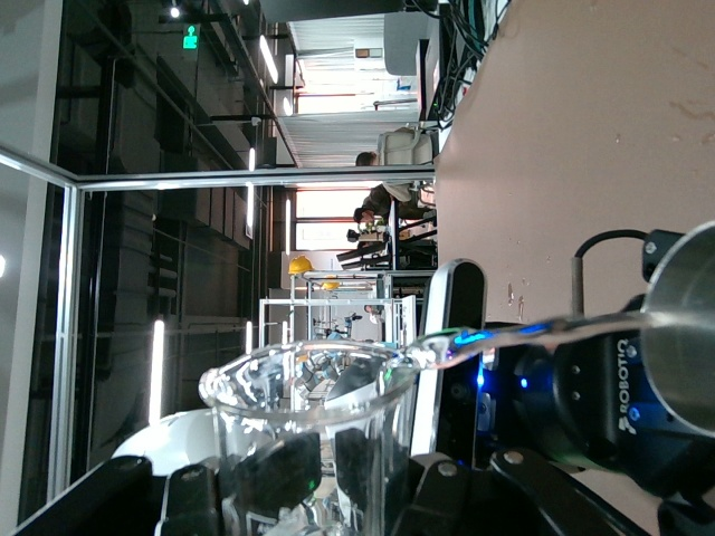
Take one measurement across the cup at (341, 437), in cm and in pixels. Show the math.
Physical span ≈ 4.6 cm
Edge pixels: (217, 437), (409, 437)
Span in the image = 409 - 217 = 192 px
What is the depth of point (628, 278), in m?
0.356
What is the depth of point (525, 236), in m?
0.592
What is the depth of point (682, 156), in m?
0.294
